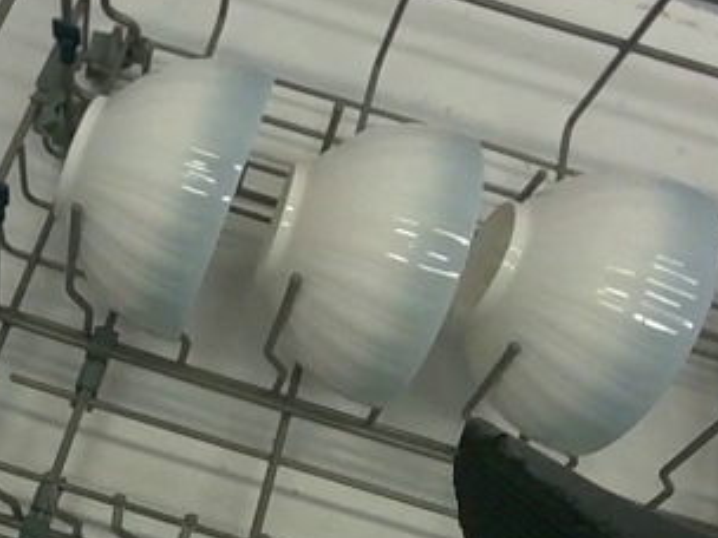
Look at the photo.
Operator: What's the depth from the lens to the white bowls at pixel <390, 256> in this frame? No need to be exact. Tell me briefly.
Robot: 33 centimeters.
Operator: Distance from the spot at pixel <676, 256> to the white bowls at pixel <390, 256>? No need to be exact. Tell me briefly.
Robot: Close to 10 centimeters.
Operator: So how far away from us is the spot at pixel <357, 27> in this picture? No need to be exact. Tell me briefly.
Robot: Approximately 55 centimeters.
